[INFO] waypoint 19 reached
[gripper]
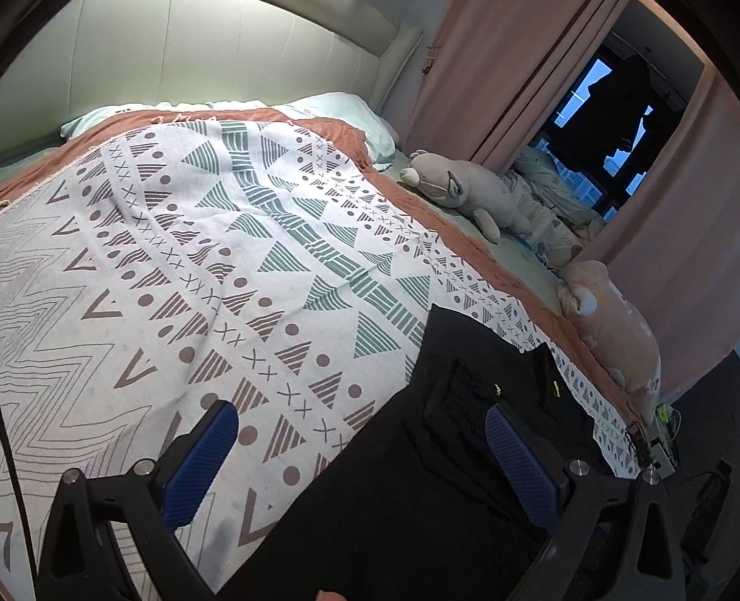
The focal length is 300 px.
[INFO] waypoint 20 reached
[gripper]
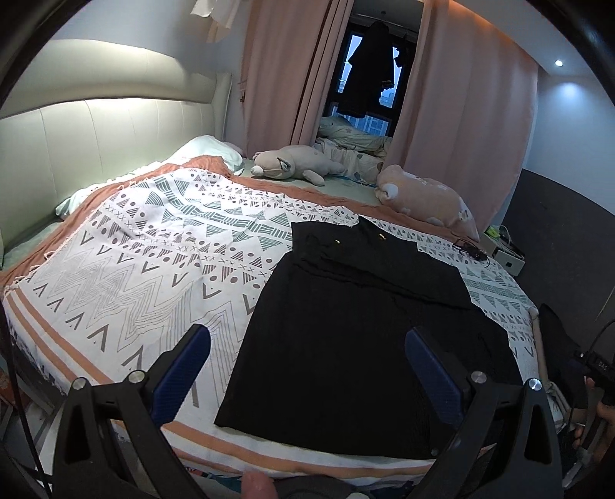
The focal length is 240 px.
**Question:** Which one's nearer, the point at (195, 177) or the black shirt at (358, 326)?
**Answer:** The black shirt at (358, 326).

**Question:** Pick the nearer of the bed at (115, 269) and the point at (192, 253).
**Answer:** The bed at (115, 269).

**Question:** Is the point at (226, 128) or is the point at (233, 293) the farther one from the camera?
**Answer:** The point at (226, 128).

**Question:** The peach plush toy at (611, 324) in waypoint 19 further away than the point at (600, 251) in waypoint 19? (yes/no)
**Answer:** No.

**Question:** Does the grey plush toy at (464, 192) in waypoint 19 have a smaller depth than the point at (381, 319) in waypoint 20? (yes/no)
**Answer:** No.

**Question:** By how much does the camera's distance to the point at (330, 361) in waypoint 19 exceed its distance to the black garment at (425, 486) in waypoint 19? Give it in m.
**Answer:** Approx. 0.071 metres.

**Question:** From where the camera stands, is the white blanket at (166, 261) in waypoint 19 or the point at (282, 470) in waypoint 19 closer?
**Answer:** The point at (282, 470) in waypoint 19.

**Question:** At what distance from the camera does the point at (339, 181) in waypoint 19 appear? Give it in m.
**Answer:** Approx. 0.686 metres.

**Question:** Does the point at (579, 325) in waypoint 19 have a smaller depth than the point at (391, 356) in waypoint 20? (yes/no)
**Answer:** No.

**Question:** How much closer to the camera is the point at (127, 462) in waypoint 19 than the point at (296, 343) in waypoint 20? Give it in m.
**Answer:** 0.206 metres.

